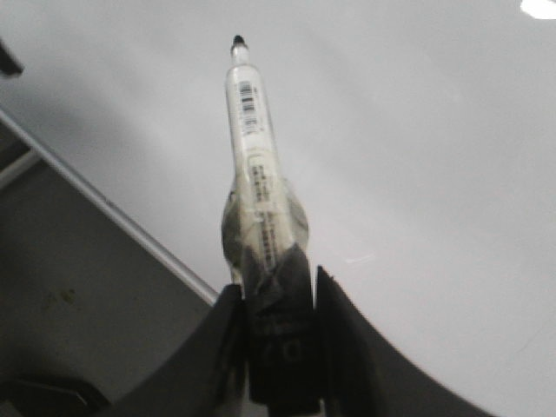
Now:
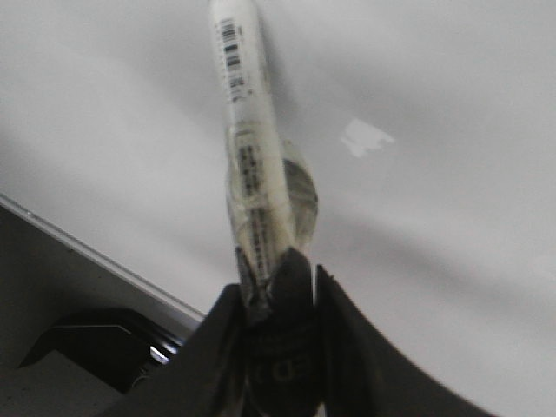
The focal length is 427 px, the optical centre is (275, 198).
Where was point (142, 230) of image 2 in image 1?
[212, 219]
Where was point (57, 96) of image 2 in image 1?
[199, 106]
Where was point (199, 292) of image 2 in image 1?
hidden
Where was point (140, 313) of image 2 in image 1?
[98, 389]
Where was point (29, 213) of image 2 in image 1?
[108, 207]
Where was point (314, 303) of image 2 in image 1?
on the gripper
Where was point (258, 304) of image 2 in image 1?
on the gripper
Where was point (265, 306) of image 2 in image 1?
on the gripper
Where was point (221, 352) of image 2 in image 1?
on the gripper
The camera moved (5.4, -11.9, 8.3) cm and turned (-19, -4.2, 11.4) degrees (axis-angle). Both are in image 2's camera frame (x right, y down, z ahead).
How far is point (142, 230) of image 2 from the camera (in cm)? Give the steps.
Same point in image 1: (212, 219)
Lens distortion: small
Corrected for the turn = (212, 219) rotated by (19, 4.2, -11.4) degrees = (233, 85)
Disparity in y = 85 − 230 = -145 px
Pixels from centre = 85 − 198 = -113 px
Depth = (focal length × move down − pixels from centre × move ahead) ÷ disparity = (427 × (-11.9) − (-113) × 8.3) ÷ (-145) = (-5081.3 − (-937.9)) ÷ (-145) = -4143.4 ÷ (-145) = 28.6 cm
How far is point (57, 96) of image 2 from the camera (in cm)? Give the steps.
Same point in image 1: (199, 106)
Lens distortion: small
Corrected for the turn = (199, 106) rotated by (19, 4.2, -11.4) degrees = (189, -40)
Disparity in y = -40 − 96 = -136 px
Pixels from centre = -40 − 198 = -238 px
Depth = (focal length × move down − pixels from centre × move ahead) ÷ disparity = (427 × (-11.9) − (-238) × 8.3) ÷ (-136) = (-5081.3 − (-1975.4)) ÷ (-136) = -3105.9 ÷ (-136) = 22.8 cm
